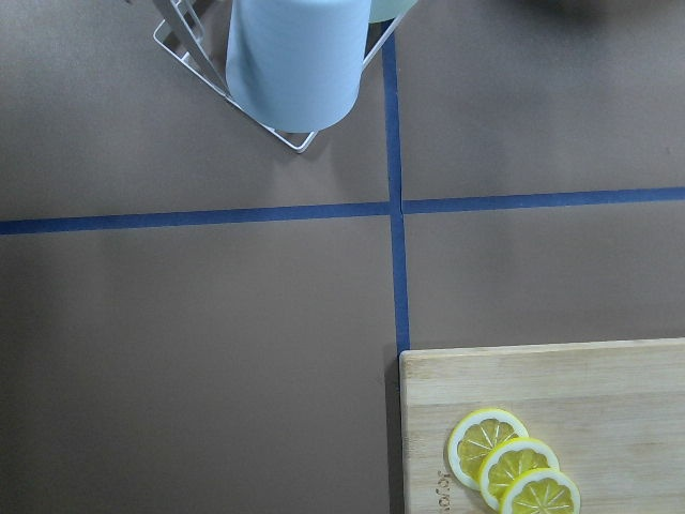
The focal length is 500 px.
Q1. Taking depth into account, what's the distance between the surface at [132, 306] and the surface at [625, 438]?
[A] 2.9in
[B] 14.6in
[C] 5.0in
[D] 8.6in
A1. B

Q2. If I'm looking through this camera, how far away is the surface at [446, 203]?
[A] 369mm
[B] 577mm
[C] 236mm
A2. A

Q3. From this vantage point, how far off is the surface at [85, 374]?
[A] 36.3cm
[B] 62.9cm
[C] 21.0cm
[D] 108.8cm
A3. A

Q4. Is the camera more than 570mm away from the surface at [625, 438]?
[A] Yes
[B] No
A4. B

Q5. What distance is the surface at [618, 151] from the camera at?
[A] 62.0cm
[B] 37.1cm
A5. B

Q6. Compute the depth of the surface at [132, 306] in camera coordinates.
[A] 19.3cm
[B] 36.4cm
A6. B

